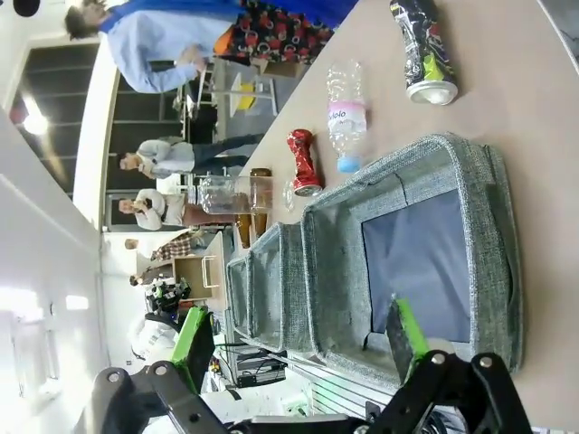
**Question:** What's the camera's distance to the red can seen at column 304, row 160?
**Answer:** 591 millimeters

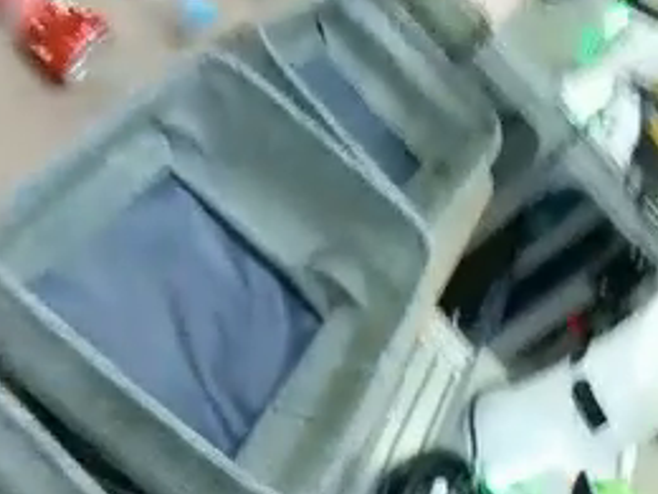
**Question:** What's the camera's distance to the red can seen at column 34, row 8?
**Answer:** 619 millimeters

